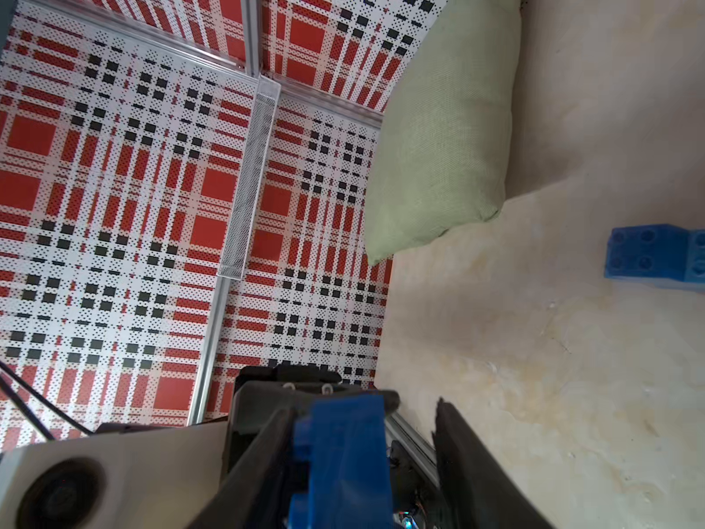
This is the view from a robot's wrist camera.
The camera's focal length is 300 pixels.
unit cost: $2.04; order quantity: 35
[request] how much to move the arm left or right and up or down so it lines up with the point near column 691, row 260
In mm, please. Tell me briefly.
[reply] Just 201 millimeters to the right and 7 millimeters up.
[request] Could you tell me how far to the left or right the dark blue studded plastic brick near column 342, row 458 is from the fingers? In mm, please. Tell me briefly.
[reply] Roughly 5 millimeters to the left.
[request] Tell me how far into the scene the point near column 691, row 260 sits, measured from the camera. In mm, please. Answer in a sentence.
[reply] That's 181 millimeters.
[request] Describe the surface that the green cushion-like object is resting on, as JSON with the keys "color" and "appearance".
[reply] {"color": "beige", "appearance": "pale and slightly mottled"}
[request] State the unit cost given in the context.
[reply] $2.04
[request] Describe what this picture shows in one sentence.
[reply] A robot gripper holds a blue object above a pale beige surface, with another blue studded brick and a green cushion-like object nearby and a red, white and black plaid covering to the left.
